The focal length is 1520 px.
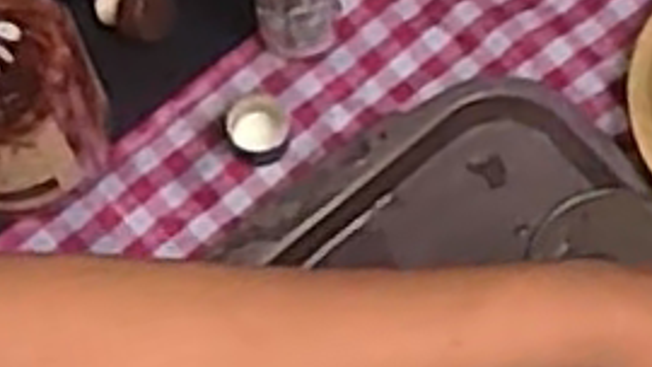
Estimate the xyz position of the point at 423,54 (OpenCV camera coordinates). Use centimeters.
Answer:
(5.3, -7.0, 82.0)

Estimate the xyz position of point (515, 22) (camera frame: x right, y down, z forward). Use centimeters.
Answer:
(10.3, -8.7, 82.3)

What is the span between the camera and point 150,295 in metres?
0.453

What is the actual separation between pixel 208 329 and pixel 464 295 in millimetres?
90

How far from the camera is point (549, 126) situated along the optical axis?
2.625 feet

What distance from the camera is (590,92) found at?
2.633 feet

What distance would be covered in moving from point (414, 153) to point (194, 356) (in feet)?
1.144

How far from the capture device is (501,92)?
79.9 cm

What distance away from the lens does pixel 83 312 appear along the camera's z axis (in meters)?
0.443

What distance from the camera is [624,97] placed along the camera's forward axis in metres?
0.805

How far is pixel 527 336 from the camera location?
49.6 centimetres

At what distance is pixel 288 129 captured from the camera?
80.0 cm

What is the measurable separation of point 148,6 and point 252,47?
2.32 inches

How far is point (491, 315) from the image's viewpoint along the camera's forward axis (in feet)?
1.616

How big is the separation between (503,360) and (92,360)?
0.135m

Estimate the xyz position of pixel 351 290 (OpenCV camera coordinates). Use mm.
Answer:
(8, 34, 486)
